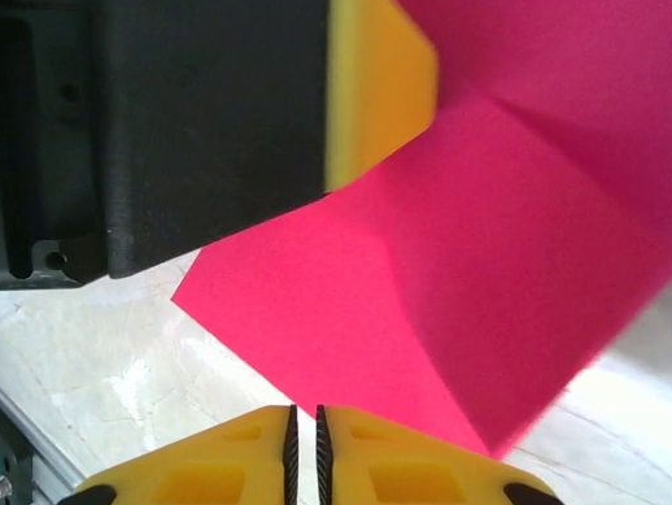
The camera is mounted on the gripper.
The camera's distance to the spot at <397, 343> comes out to 13.7 cm.
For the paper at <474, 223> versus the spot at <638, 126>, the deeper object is the paper at <474, 223>.
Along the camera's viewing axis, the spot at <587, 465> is 12.0 cm out.
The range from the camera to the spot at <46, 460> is 28.3 cm.
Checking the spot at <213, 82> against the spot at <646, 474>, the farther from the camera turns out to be the spot at <646, 474>.
